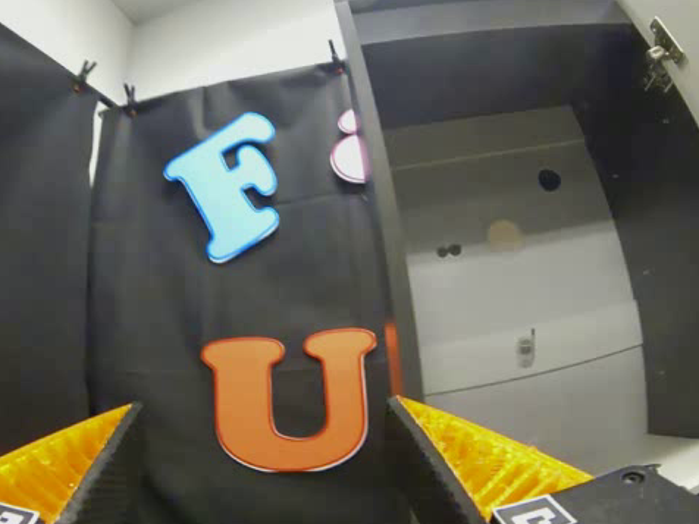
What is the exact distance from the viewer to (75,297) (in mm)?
832

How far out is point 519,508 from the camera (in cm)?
8.4

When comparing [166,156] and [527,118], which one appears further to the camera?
[166,156]

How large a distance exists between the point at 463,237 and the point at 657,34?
1.239 feet

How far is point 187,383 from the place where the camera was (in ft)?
2.61

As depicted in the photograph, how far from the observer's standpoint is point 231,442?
2.461 feet

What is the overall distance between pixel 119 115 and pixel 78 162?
0.21m

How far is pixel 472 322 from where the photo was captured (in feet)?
1.88

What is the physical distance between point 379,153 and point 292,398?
0.56 meters

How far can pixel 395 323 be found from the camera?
319mm

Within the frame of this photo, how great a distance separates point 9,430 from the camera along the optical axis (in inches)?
24.34

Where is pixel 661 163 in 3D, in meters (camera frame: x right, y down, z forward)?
(0.380, -0.113, 0.463)

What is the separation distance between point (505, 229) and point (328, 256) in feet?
1.13

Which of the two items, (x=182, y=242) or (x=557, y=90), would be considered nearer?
(x=557, y=90)

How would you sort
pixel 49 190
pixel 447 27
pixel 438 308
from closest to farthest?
pixel 447 27, pixel 438 308, pixel 49 190

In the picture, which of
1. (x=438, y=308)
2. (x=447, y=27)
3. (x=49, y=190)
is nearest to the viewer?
(x=447, y=27)

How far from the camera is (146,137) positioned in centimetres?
97.8

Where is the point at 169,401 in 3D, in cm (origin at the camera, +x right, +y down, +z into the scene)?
(-31.7, 30.2, 78.9)

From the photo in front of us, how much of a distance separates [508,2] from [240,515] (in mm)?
950

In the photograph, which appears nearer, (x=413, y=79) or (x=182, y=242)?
(x=413, y=79)

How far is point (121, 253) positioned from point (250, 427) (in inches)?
18.89

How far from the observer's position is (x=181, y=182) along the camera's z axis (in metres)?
0.94

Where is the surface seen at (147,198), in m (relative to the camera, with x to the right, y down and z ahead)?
(-0.430, -0.147, 0.928)
